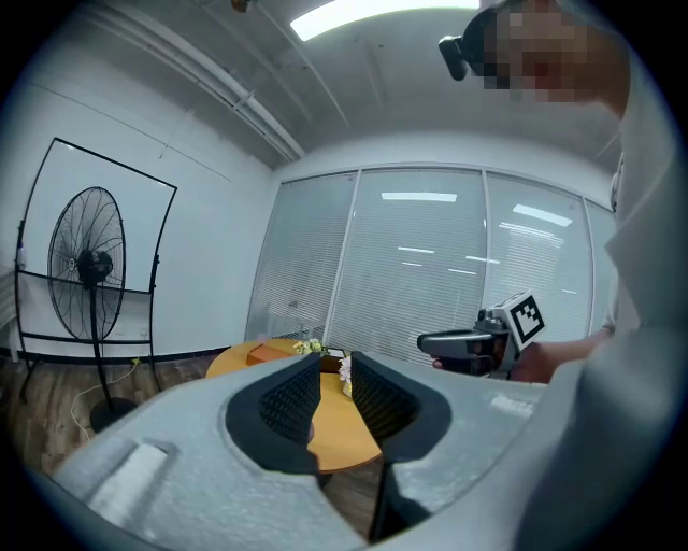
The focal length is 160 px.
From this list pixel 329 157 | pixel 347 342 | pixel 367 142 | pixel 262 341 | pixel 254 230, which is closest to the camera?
pixel 262 341

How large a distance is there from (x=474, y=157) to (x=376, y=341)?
184.6cm

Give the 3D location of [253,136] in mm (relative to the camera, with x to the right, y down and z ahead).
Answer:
(-1214, -1871, 1653)

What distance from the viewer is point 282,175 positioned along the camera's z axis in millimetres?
2001

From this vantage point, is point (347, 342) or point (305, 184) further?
point (305, 184)

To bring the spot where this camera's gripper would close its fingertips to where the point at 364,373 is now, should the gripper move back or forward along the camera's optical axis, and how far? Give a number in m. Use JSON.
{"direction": "back", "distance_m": 0.019}

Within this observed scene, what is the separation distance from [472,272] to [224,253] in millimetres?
2476

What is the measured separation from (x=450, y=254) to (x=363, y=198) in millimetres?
895

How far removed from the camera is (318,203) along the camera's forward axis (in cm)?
164.4

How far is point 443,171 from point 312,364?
1.691 m

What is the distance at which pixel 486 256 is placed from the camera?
3.120 feet

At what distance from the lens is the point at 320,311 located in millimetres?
1435

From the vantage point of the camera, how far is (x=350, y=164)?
5.099 feet

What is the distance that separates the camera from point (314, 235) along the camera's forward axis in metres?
1.601

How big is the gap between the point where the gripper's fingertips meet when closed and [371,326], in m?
1.196

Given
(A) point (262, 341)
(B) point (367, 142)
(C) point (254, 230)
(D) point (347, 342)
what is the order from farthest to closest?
(C) point (254, 230), (B) point (367, 142), (D) point (347, 342), (A) point (262, 341)

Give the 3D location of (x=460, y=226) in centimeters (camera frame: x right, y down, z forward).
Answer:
(90.5, -35.7, 105.6)

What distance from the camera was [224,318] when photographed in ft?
5.816

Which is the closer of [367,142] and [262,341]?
[262,341]

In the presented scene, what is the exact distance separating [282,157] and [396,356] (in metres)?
2.919

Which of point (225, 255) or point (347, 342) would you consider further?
point (225, 255)

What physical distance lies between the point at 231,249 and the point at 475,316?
252.7 centimetres

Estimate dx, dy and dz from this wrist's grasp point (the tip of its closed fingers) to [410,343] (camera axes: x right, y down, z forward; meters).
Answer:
(0.491, 0.468, 0.979)

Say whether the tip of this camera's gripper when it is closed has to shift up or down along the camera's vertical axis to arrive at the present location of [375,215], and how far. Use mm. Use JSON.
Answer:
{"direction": "up", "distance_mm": 553}

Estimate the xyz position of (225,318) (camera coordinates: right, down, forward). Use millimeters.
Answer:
(-1505, 578, 1788)

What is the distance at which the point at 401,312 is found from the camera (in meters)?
1.152

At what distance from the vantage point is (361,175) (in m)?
1.477
